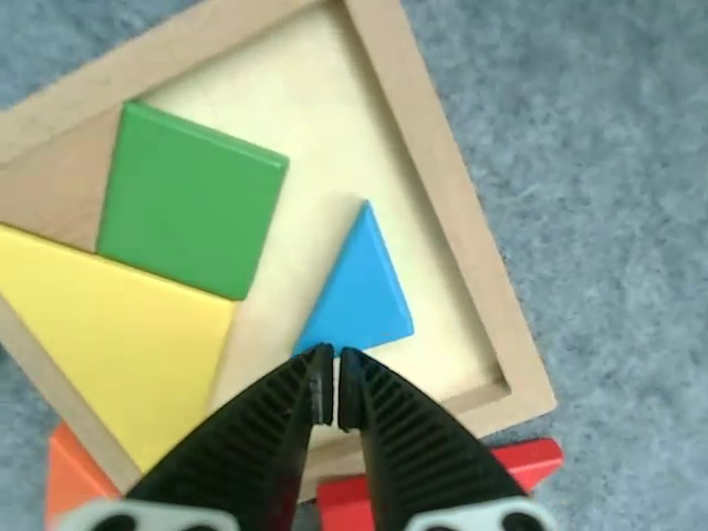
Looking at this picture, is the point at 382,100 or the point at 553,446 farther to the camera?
the point at 553,446

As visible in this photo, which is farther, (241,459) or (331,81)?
(331,81)

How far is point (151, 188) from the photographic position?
109 millimetres

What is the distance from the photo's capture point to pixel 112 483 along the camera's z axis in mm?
140

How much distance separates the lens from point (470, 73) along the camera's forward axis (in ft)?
0.363

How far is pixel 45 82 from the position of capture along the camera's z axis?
11.1 cm

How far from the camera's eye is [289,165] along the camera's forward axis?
0.376 feet

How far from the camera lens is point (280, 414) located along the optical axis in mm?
97

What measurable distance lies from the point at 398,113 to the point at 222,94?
0.039 metres

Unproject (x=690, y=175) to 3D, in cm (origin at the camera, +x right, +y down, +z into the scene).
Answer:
(7.6, -2.1, 11.8)

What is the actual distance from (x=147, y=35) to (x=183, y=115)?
0.016 meters

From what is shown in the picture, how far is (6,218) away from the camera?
0.113 meters

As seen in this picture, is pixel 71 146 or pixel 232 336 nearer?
pixel 71 146

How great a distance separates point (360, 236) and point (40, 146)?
71 millimetres

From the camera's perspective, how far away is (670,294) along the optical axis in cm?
12.8

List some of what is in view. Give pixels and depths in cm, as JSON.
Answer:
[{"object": "blue triangle", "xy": [360, 290], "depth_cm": 11.9}, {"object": "tray", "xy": [459, 221], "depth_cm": 11.4}]

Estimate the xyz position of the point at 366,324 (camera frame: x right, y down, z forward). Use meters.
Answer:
(0.000, 0.014, 0.122)

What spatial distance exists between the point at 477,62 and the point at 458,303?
57 mm
